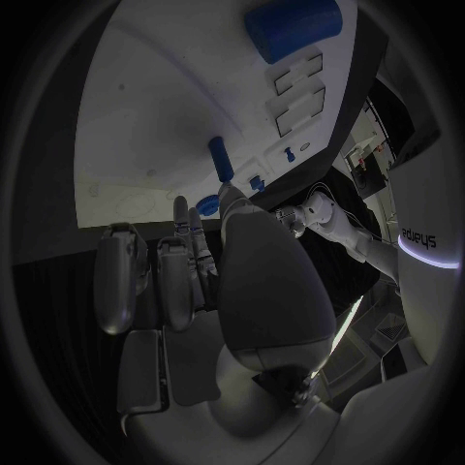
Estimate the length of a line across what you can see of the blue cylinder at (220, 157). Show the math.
True span ≈ 3.9 cm
Edges: (214, 138), (228, 181)
Apparent span = sqrt((228 - 214)^2 + (181 - 138)^2) = 45 px
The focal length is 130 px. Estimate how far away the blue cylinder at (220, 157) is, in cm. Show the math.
Depth = focal length * true span / apparent span = 130 * 3.9 / 45 = 11.3 cm
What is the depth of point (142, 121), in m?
0.07
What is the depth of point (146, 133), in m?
0.08
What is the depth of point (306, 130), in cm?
16.4
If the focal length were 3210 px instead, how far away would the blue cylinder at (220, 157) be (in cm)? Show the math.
Depth = focal length * true span / apparent span = 3210 * 3.9 / 45 = 278.2 cm
